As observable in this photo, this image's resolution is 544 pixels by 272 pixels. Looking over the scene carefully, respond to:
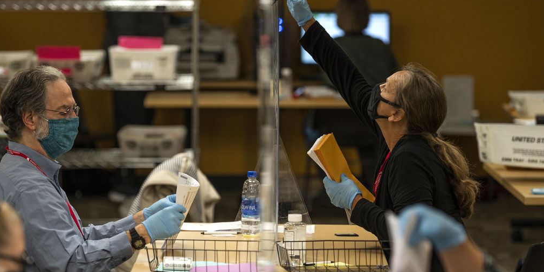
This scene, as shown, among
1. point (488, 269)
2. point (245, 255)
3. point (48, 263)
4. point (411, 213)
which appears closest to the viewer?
point (411, 213)

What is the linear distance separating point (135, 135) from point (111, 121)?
7.73 ft

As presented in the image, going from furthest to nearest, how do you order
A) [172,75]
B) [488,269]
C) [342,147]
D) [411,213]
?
[342,147]
[172,75]
[488,269]
[411,213]

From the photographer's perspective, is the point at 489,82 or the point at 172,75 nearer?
the point at 172,75

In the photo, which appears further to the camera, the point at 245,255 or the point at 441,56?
the point at 441,56

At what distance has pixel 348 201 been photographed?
4692 mm

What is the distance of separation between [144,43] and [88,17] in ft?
9.73

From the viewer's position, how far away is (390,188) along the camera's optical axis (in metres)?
4.51

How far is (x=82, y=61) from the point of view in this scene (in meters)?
9.62

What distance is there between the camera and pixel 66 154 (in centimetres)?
1082

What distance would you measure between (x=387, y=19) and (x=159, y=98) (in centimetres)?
214

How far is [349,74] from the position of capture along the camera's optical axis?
548 centimetres

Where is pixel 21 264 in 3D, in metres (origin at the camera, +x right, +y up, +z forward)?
(-0.51, -0.26, 3.04)

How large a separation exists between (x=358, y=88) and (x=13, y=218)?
2578mm

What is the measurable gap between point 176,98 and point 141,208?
17.0ft

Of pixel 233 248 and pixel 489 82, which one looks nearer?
pixel 233 248

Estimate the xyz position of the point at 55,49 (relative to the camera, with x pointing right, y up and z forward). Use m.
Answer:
(-1.40, 0.56, 9.56)

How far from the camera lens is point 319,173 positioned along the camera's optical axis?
1094cm

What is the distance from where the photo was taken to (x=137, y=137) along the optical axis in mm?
10535

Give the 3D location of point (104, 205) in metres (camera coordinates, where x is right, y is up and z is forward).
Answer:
(-1.29, -0.54, 11.41)

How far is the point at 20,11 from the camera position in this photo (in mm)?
12556

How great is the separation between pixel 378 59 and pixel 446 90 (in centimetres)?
253

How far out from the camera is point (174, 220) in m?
4.41
